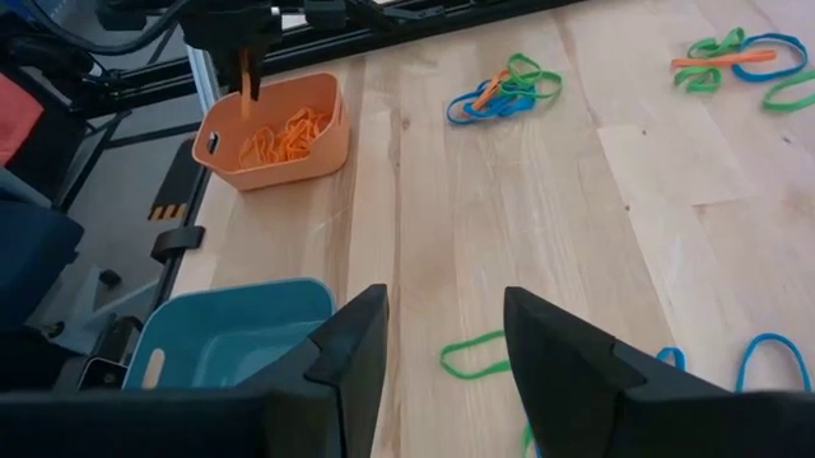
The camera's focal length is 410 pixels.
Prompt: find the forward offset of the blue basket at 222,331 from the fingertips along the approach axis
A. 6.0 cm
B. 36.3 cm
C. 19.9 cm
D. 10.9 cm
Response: C.

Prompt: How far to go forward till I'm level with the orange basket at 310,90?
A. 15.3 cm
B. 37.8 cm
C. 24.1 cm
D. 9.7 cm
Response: B.

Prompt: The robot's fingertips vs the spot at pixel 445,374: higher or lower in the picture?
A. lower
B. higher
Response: B.

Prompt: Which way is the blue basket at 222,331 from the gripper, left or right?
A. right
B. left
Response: B.

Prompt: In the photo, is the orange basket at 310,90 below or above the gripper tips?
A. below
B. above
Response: B.

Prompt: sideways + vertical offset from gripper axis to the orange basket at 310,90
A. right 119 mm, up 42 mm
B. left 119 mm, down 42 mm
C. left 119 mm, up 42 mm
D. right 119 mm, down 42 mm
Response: C.

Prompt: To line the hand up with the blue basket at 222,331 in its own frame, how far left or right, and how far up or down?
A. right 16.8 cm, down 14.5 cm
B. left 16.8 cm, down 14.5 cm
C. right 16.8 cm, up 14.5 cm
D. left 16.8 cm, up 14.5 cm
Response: B.

